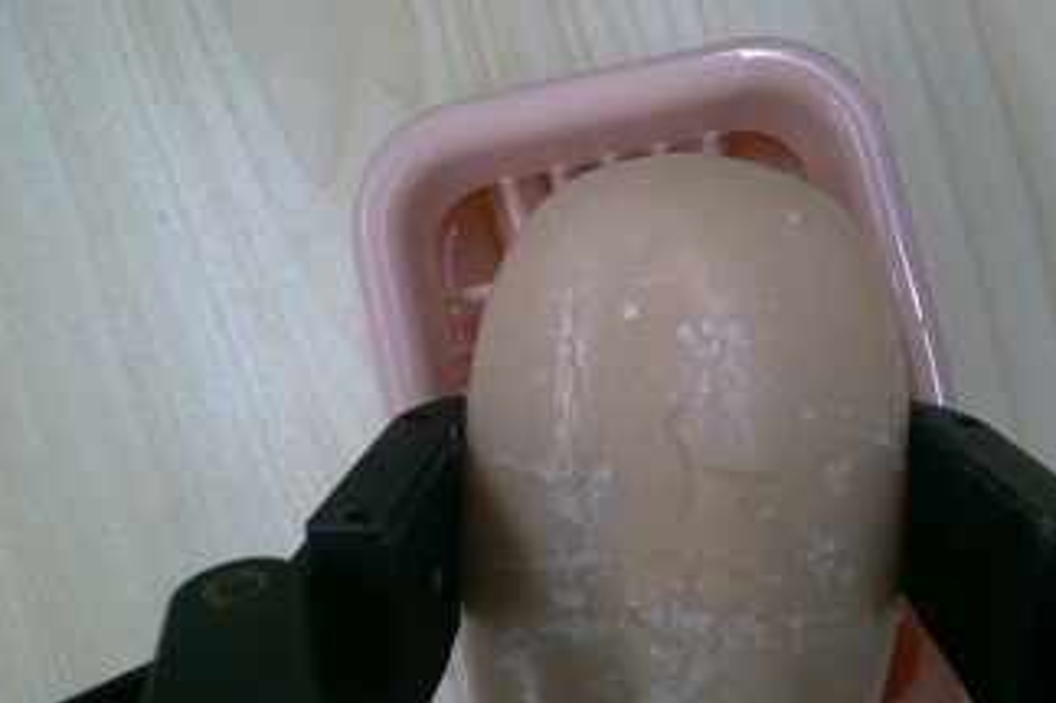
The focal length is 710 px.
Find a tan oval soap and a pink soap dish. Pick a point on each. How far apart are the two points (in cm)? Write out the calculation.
Tan oval soap: at (691, 397), depth ≈ 7.4 cm
Pink soap dish: at (756, 99), depth ≈ 11.1 cm
Offset across the image ≈ 4.9 cm
Depth offset = 11.1 − 7.4 = 3.7 cm
Straight-line distance = √(offset across the image² + depth offset²) = √(4.9² + 3.7²) = 6.1 cm
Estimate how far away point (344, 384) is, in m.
0.139
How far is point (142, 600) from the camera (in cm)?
13.8
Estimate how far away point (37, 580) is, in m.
0.137
